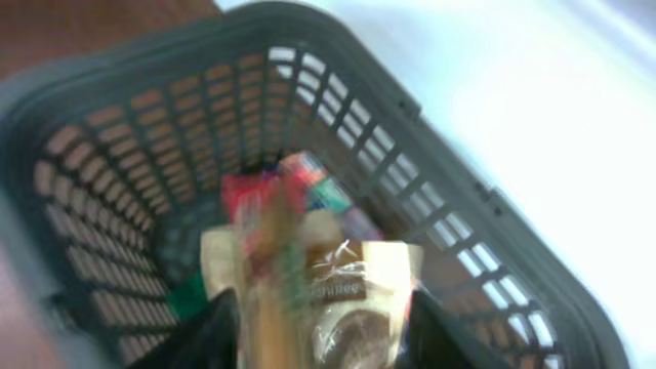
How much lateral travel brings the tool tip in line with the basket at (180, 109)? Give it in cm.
Left 14.2 centimetres
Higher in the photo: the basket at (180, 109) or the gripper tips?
The basket at (180, 109)
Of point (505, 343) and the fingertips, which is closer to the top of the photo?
The fingertips
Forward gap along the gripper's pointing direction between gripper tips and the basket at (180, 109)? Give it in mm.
250 millimetres
